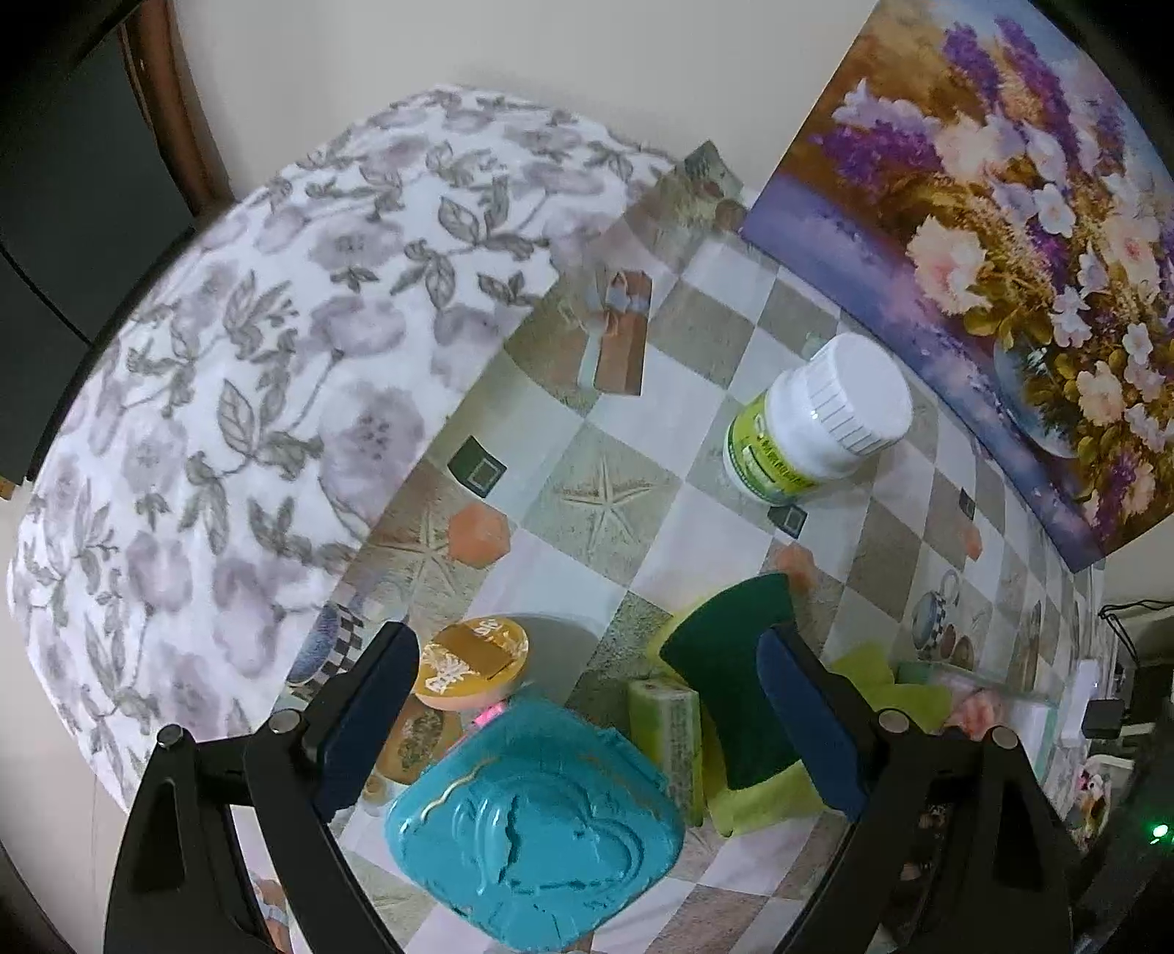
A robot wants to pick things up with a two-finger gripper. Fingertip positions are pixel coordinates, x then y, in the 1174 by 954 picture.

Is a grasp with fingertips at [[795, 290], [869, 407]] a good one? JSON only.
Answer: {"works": false, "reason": "finger_hits_object"}

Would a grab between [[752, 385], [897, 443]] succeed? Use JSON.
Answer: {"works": true}

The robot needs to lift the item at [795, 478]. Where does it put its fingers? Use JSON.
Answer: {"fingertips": [[784, 349], [870, 483]]}

